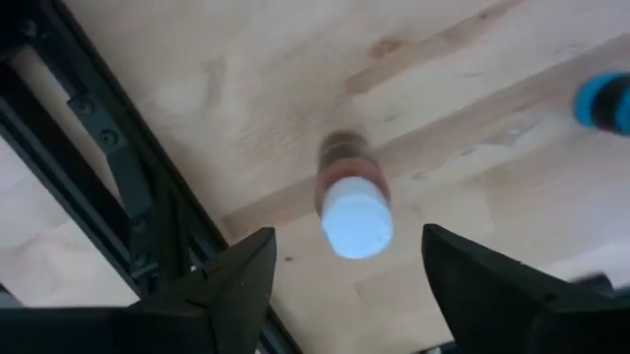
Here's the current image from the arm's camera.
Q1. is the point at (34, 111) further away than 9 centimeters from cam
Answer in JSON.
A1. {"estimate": true}

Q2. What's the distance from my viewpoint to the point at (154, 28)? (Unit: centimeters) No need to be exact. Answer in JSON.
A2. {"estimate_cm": 18}

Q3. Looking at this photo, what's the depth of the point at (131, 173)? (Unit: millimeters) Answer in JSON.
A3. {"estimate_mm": 184}

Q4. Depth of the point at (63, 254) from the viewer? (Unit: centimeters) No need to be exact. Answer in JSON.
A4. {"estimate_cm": 23}

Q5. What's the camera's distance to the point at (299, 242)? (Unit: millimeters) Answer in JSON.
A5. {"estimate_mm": 230}

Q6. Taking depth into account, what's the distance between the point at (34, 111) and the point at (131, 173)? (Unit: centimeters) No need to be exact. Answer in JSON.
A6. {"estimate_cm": 7}

